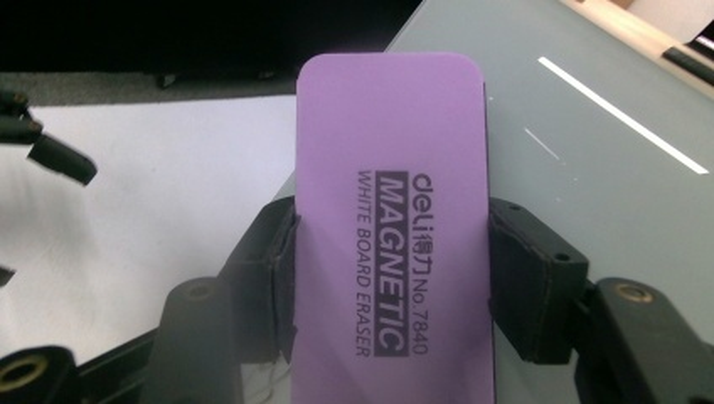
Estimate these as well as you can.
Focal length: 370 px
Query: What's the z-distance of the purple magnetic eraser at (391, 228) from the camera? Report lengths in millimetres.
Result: Approximately 90 mm.
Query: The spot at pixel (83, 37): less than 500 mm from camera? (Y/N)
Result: N
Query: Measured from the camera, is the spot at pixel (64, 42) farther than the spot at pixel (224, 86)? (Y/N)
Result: N
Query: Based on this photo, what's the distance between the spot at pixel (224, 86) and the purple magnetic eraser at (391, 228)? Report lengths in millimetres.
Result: Looks like 1642 mm.
